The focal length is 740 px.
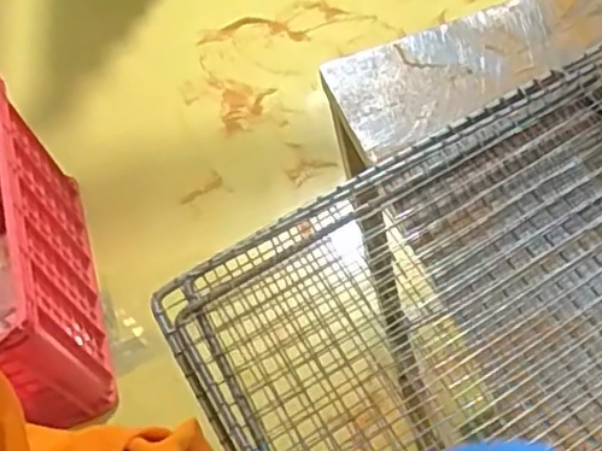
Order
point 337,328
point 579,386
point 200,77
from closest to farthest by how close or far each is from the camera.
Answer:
1. point 579,386
2. point 337,328
3. point 200,77

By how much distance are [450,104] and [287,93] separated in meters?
1.219

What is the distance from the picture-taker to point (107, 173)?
196.5 cm

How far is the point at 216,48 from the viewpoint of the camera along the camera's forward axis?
6.679 feet

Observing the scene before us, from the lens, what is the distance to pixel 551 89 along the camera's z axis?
0.674 metres

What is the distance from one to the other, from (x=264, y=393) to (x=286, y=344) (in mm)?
42

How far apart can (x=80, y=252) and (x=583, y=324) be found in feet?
4.304

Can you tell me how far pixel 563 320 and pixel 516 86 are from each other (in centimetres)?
24.5

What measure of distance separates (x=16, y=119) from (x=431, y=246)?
117.8 centimetres

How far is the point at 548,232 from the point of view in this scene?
1.996ft

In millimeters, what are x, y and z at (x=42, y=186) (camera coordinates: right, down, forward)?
(-501, -77, 1590)

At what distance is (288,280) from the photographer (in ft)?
2.041

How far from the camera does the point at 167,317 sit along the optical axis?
2.085 feet

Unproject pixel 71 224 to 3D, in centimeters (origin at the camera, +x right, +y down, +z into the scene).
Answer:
(-47.4, 0.0, 168.4)

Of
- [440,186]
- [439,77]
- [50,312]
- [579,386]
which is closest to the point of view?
[579,386]

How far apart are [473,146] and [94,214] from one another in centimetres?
137.1

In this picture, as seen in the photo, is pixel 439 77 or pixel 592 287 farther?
pixel 439 77

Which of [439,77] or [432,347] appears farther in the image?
[439,77]

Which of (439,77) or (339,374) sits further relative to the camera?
(439,77)

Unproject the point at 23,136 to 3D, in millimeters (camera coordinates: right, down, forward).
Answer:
(-537, -175, 1593)

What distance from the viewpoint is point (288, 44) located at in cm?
198.2

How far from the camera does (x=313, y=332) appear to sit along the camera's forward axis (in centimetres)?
59.5

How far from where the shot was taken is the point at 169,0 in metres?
2.243
